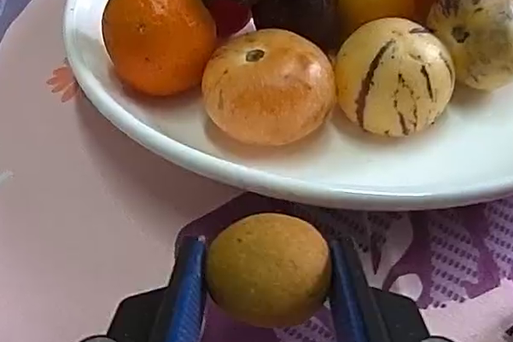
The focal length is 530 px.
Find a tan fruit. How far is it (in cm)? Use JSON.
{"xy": [268, 269], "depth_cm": 10.9}
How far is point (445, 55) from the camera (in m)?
0.163
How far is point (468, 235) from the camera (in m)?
0.154
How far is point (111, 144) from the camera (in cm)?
19.4
